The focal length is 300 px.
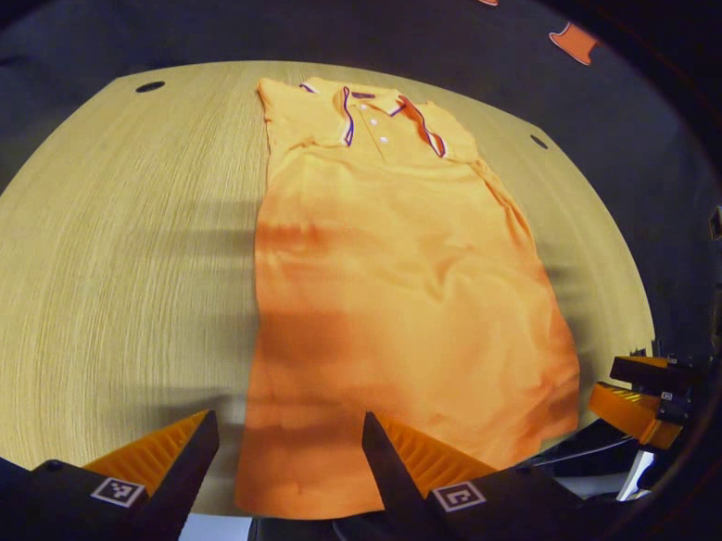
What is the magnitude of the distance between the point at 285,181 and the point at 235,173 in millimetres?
49

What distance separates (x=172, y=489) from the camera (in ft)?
0.184

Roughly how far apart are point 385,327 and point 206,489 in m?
0.173

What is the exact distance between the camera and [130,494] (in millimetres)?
40

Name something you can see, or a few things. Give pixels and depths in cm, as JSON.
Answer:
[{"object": "wooden table", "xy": [107, 265], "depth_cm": 16.8}, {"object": "orange polo shirt", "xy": [395, 302], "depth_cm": 21.4}]

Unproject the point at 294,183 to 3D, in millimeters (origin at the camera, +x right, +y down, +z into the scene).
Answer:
(-57, -90, 254)

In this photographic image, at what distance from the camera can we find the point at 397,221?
259 mm

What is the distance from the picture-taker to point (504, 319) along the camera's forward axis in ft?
0.773

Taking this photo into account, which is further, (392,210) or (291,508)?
(392,210)

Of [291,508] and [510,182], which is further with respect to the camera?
[510,182]

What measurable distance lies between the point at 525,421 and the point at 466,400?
0.078 metres

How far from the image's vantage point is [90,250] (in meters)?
0.168

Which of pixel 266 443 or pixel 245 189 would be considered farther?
pixel 245 189

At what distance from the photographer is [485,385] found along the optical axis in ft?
0.663

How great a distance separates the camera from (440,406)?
0.185 m

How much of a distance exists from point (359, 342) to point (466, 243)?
15.3cm

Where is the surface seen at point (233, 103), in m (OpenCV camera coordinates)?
(-0.160, -0.277, 0.330)

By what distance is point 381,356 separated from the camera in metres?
0.190
